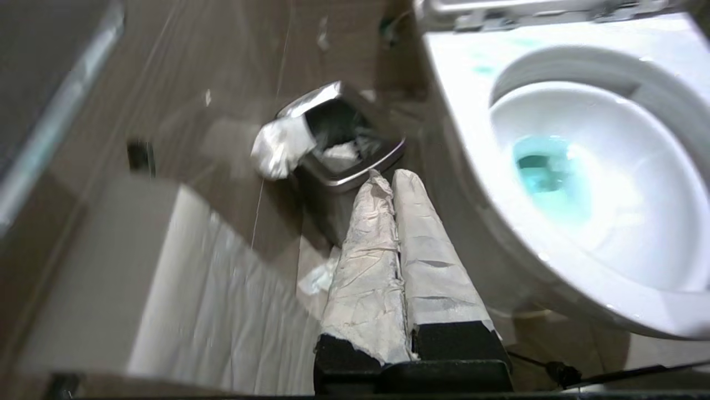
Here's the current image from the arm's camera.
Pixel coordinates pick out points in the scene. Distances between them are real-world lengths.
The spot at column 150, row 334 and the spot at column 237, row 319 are 8.9 centimeters apart.
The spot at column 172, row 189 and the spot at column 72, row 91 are 11.5 centimeters apart.
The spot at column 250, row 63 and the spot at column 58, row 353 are 52.3 centimeters apart.
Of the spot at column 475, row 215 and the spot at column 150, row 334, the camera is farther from the spot at column 475, row 215.
